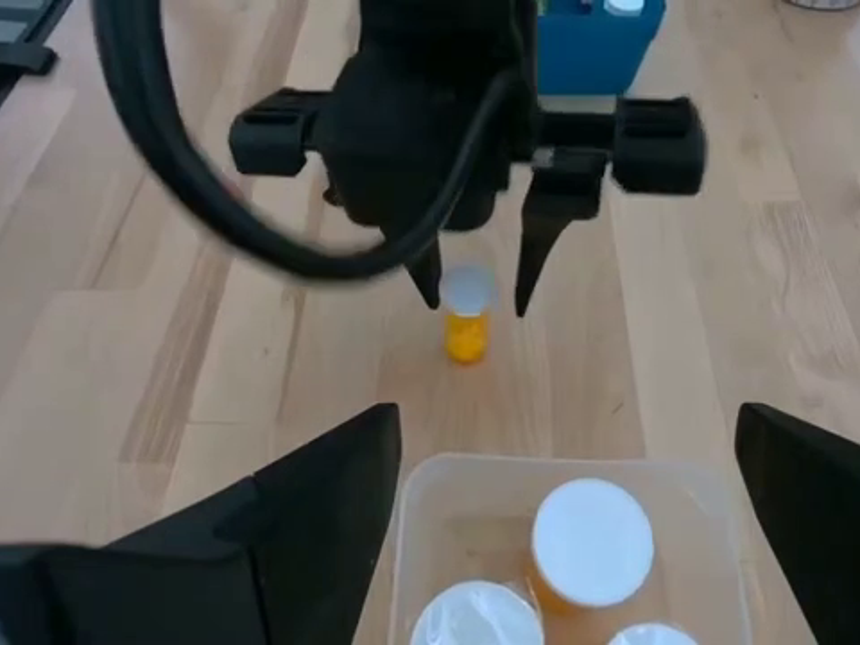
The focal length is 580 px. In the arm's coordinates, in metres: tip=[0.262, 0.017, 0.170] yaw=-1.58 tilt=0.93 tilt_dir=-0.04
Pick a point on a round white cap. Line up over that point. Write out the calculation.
Round white cap: at (593, 549)
Spot straight below the gripper: (527, 551)
Error right in the picture ≈ 0.024 m
Error up in the picture ≈ 0.001 m
Picture right, in the arm's axes = (cos(yaw), sin(yaw)) = (cos(-1.58), sin(-1.58)) = (-0.009, -1.000)
Picture up, in the arm's axes = (-sin(yaw), cos(yaw)) = (1.000, -0.009)
Move = error right × picture right + error up × picture up = 0.024 × (-0.009, -1.000) + 0.001 × (1.000, -0.009) = (0.001, -0.024) m
New position = tip + move = (0.262, 0.017) + (0.001, -0.024) = (0.263, -0.007) m
Distance to move = √(0.001² + (-0.024)²) = 0.024 m
Lined up before moving (within 0.02 m)? 0.024 ≥ 0.02, so no
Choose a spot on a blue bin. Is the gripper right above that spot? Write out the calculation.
Blue bin: at (593, 43)
Spot straight below the gripper: (527, 551)
Error right in the picture ≈ 0.050 m
Error up in the picture ≈ 0.339 m
Picture right, in the arm's axes = (cos(yaw), sin(yaw)) = (cos(-1.58), sin(-1.58)) = (-0.009, -1.000)
Picture up, in the arm's axes = (-sin(yaw), cos(yaw)) = (1.000, -0.009)
Move = error right × picture right + error up × picture up = 0.050 × (-0.009, -1.000) + 0.339 × (1.000, -0.009) = (0.339, -0.053) m
New position = tip + move = (0.262, 0.017) + (0.339, -0.053) = (0.601, -0.036) m
Distance to move = √(0.339² + (-0.053)²) = 0.343 m
Lined up (within 0.02 m)? 0.343 ≥ 0.02, so no
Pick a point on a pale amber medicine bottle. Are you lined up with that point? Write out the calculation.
Pale amber medicine bottle: at (466, 283)
Spot straight below the gripper: (527, 551)
Error right in the picture ≈ -0.027 m
Error up in the picture ≈ 0.120 m
Picture right, in the arm's axes = (cos(yaw), sin(yaw)) = (cos(-1.58), sin(-1.58)) = (-0.009, -1.000)
Picture up, in the arm's axes = (-sin(yaw), cos(yaw)) = (1.000, -0.009)
Move = error right × picture right + error up × picture up = -0.027 × (-0.009, -1.000) + 0.120 × (1.000, -0.009) = (0.120, 0.026) m
New position = tip + move = (0.262, 0.017) + (0.120, 0.026) = (0.382, 0.043) m
Distance to move = √(0.120² + 0.026²) = 0.123 m
Lined up (within 0.02 m)? 0.123 ≥ 0.02, so no
